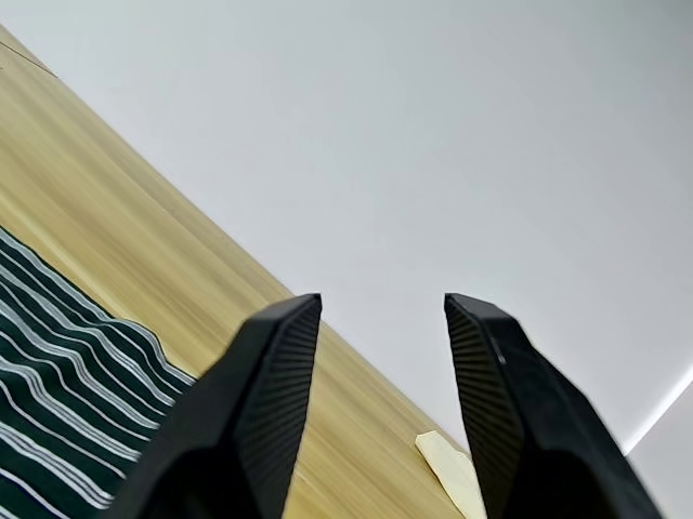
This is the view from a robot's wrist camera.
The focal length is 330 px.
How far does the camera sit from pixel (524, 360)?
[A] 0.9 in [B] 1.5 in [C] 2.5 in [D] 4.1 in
[C]
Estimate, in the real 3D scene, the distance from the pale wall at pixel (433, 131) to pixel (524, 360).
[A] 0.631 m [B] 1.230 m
[A]
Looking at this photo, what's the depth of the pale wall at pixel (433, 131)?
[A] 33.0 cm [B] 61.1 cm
[B]
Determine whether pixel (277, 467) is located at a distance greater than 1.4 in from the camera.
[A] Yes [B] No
[A]
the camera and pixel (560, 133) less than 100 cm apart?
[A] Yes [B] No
[A]
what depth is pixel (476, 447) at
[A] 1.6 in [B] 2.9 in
[B]
